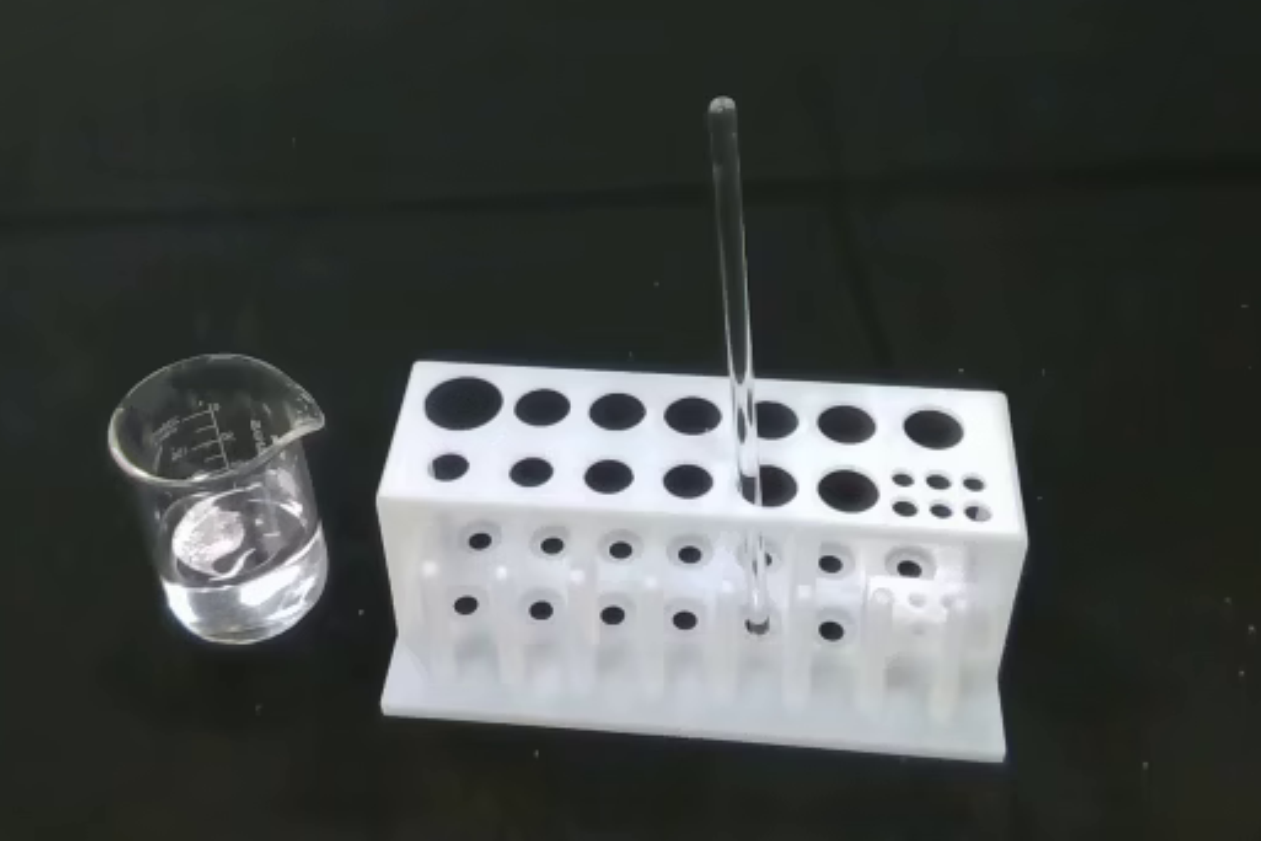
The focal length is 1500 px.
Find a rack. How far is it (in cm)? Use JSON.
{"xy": [699, 576], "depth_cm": 52.8}
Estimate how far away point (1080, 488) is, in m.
0.642
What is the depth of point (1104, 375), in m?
0.693
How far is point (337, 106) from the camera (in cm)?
87.4
